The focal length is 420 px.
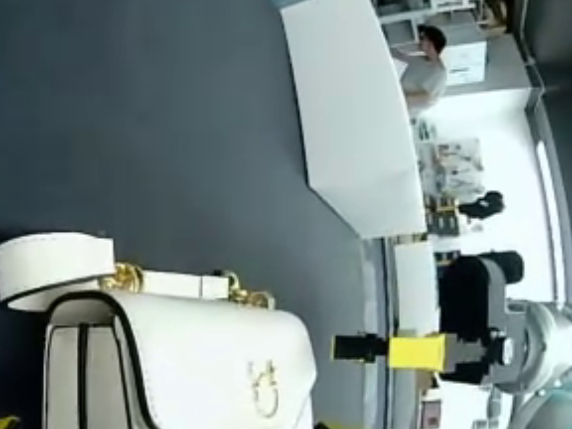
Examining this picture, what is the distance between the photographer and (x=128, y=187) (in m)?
0.230

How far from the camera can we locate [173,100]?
294mm

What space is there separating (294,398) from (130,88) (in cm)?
22.8

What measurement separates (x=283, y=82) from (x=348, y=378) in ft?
1.564

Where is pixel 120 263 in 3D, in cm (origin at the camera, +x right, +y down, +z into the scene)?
(-8.8, 2.5, 21.0)

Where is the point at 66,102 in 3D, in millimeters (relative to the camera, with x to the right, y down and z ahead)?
(-110, -63, 194)

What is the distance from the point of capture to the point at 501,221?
463.1 cm

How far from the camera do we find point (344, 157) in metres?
0.562

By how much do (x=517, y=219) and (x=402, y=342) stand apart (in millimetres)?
5058

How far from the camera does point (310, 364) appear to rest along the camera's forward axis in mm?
304

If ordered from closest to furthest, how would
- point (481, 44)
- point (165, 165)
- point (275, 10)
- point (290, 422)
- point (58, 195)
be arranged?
point (58, 195) → point (290, 422) → point (165, 165) → point (275, 10) → point (481, 44)

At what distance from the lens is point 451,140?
5.110 meters

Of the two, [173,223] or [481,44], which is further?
[481,44]

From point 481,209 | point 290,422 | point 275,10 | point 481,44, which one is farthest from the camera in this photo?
point 481,209

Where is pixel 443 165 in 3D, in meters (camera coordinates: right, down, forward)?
(2.041, -0.662, 5.109)

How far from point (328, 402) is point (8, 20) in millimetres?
570

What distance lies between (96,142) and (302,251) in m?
0.336

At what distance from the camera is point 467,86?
15.368ft

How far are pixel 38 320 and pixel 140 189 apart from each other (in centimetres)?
10.7

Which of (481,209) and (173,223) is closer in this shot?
(173,223)

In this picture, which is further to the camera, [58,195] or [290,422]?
[290,422]

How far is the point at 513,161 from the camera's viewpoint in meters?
4.721

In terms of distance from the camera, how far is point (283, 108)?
53.9 centimetres
